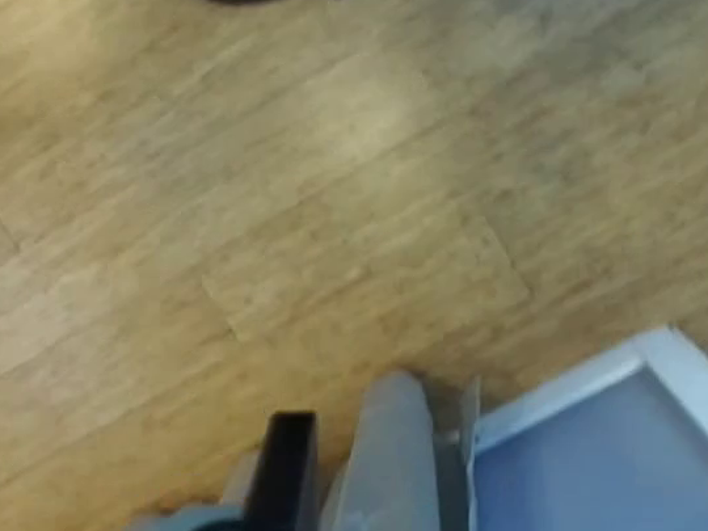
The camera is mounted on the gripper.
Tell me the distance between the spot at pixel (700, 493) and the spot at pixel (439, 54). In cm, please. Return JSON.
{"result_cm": 59.7}

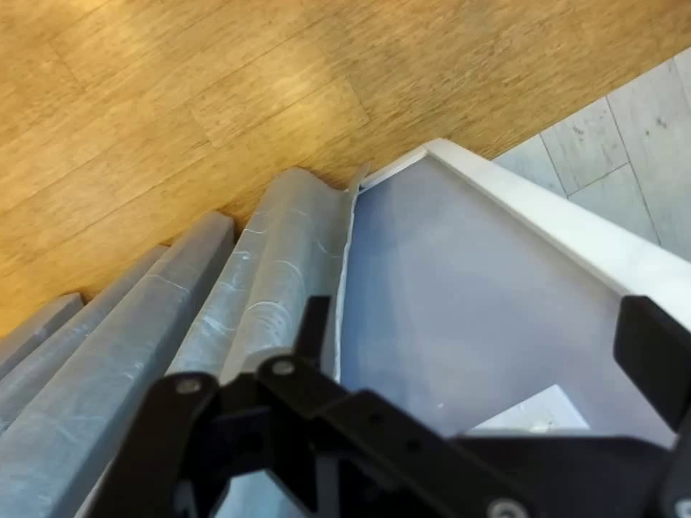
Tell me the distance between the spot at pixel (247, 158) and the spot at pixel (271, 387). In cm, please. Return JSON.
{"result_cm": 128.8}

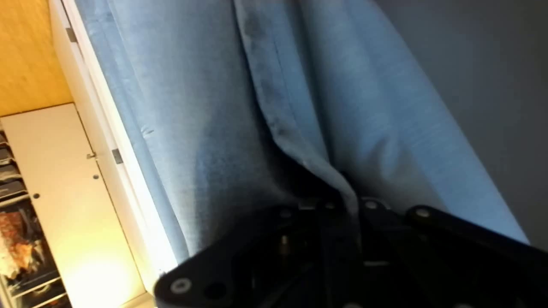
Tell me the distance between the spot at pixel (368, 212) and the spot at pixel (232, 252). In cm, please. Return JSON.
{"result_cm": 5.5}

